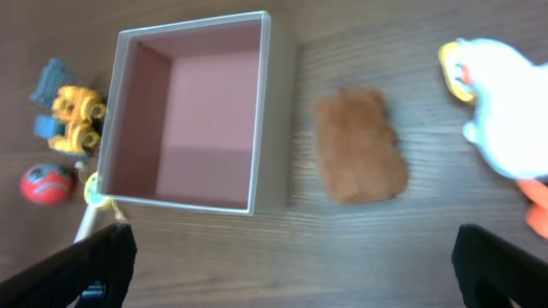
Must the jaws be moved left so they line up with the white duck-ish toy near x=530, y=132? No
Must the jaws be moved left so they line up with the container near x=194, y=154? Yes
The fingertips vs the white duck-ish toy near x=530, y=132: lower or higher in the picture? Lower
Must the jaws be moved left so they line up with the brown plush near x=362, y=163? No
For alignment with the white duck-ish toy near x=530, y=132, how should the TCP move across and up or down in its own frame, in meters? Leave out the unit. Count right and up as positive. (0.180, -0.041)
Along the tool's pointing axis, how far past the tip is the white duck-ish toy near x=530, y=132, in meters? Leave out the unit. 0.153
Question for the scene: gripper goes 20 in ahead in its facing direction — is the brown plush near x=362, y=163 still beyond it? No
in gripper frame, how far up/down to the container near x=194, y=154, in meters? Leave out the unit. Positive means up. -0.147
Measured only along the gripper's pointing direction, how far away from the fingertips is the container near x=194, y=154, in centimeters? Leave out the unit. 30.1
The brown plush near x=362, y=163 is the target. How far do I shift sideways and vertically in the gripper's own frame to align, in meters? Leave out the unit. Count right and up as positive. (0.060, -0.078)
